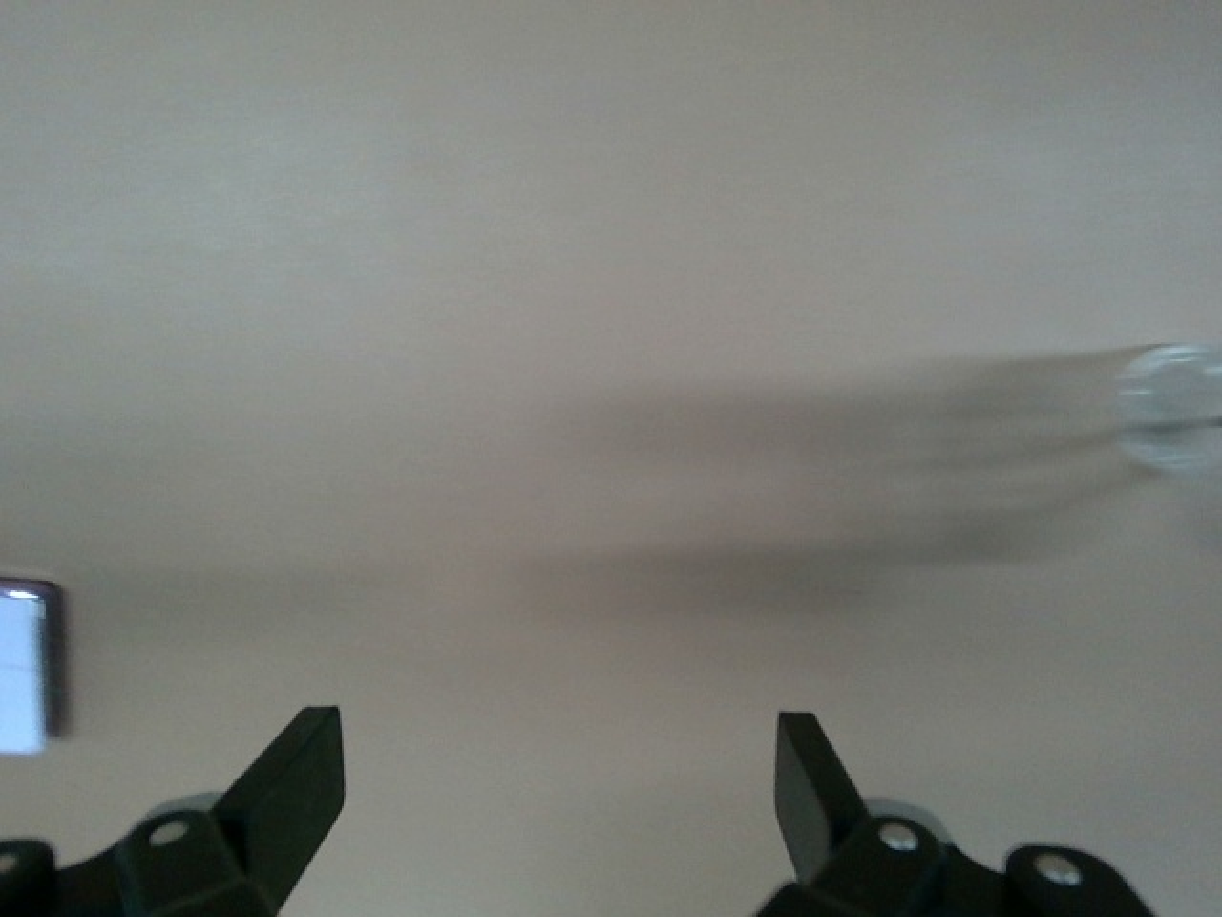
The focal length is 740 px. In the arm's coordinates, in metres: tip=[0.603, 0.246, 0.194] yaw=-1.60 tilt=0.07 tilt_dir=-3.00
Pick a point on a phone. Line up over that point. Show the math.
Phone: pixel (31, 606)
Spot straight below the gripper: (584, 508)
Gap right in the picture ~ -0.270 m
Gap up in the picture ~ -0.044 m
Picture right, in the arm's axes = (cos(yaw), sin(yaw)) = (cos(-1.60), sin(-1.60)) = (-0.029, -1.000)
Picture up, in the arm's axes = (-sin(yaw), cos(yaw)) = (1.000, -0.029)
Move = gap right * picture right + gap up * picture up = -0.270 * (-0.029, -1.000) + (-0.044) * (1.000, -0.029) = (-0.036, 0.271) m
New position = tip + move = (0.603, 0.246) + (-0.036, 0.271) = (0.567, 0.517) m
Length of the move = sqrt((-0.036)**2 + 0.271**2) = 0.273 m
Lined up already (within 0.02 m)? 0.273 >= 0.02, so no
